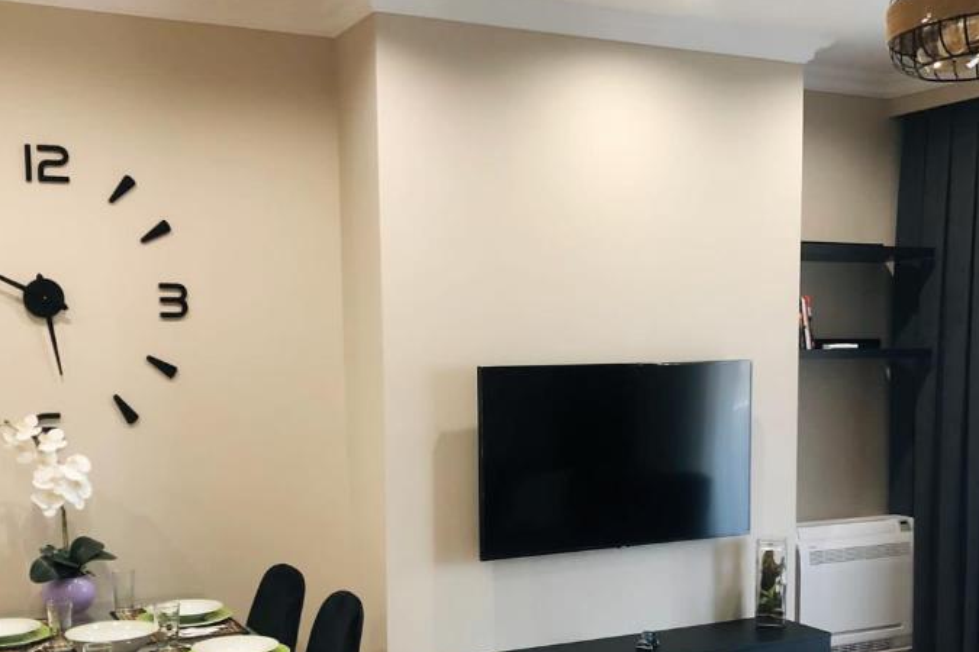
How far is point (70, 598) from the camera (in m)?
3.51
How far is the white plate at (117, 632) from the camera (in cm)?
328.5
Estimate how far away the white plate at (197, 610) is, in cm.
355.6
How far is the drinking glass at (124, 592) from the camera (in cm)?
383.2
